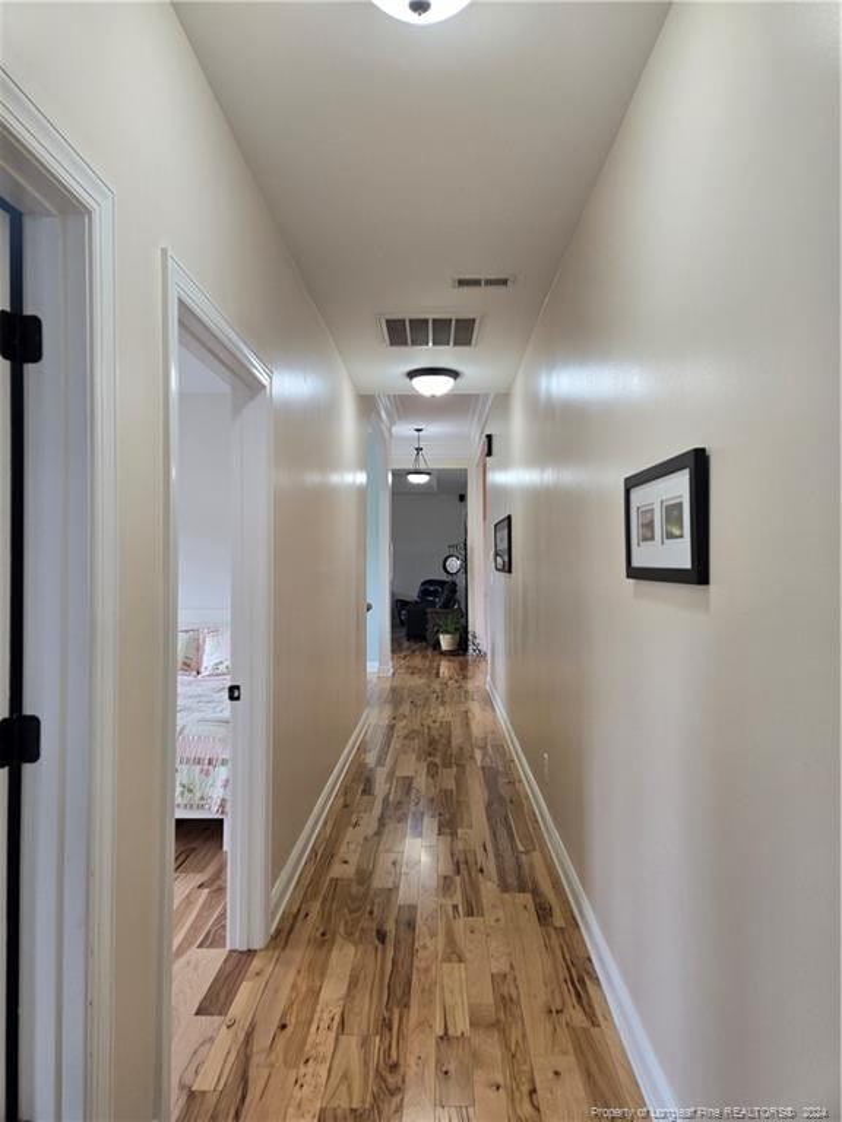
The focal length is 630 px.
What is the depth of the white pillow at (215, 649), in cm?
439.5
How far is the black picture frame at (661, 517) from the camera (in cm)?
128.8
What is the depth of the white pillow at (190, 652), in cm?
438.7
